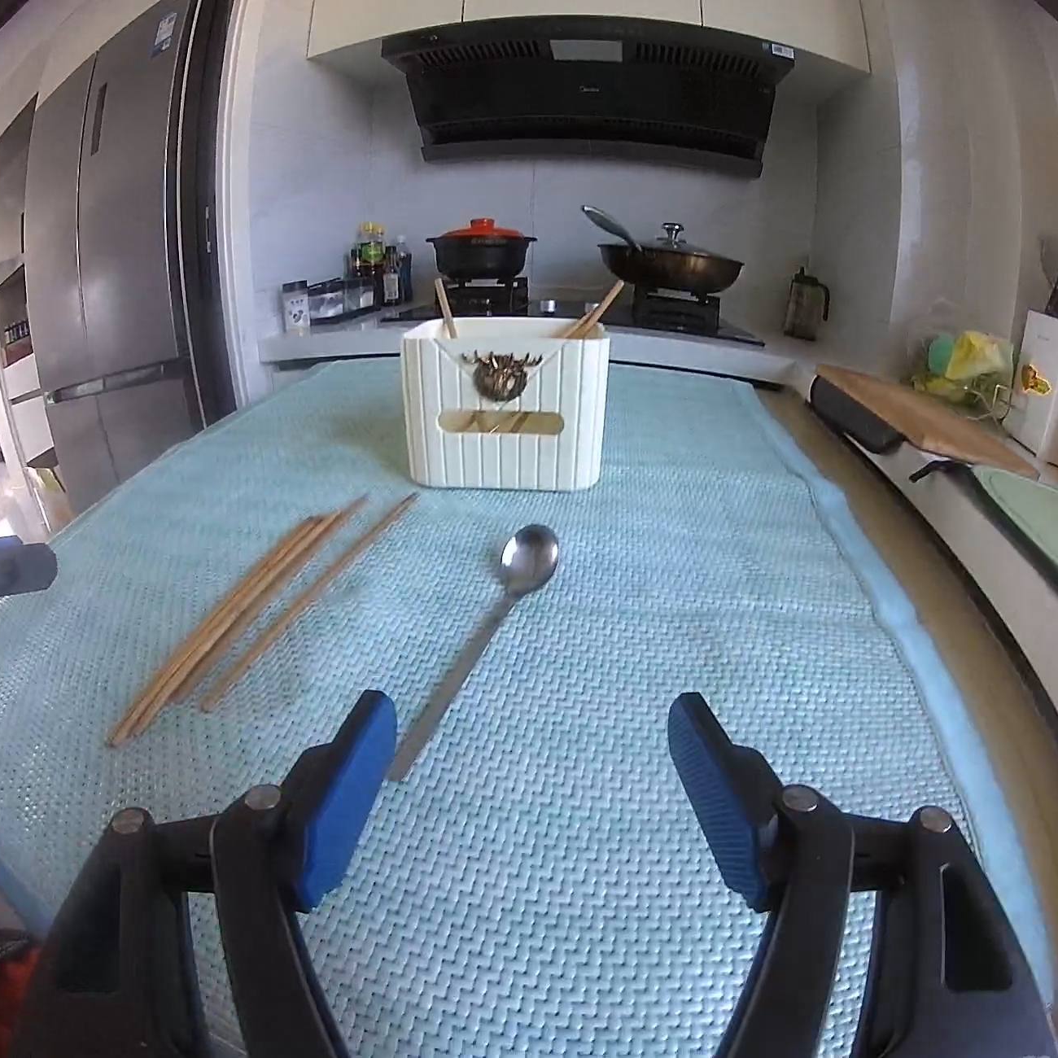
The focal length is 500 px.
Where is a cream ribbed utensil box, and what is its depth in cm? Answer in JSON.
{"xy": [504, 405], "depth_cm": 36.4}
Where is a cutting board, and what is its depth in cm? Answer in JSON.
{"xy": [929, 424], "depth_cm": 40.4}
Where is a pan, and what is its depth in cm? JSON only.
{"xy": [666, 262], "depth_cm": 82.8}
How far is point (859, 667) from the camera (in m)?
0.240
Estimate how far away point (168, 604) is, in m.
0.277
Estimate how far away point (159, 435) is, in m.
0.947
